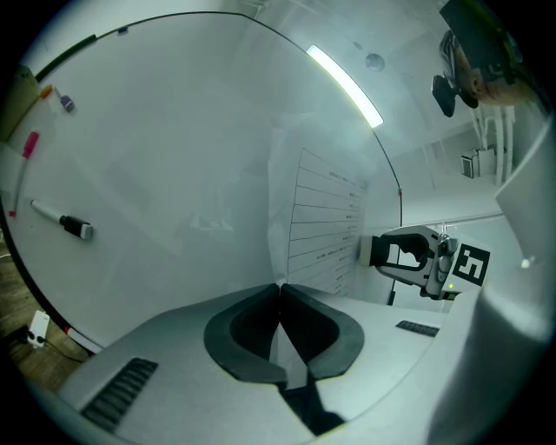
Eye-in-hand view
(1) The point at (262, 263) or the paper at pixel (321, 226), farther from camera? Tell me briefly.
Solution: The paper at pixel (321, 226) is farther.
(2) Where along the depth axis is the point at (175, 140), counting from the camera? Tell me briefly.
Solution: It's 0.099 meters away.
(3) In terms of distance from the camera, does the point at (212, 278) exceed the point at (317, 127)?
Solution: No
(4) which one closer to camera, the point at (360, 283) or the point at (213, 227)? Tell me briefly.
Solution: The point at (213, 227) is in front.
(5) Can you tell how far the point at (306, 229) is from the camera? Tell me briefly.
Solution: Close to 0.159 meters.
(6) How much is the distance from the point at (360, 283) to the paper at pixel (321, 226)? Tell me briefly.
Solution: roughly 0.179 meters
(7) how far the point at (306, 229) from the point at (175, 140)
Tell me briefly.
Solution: Just about 0.175 meters.
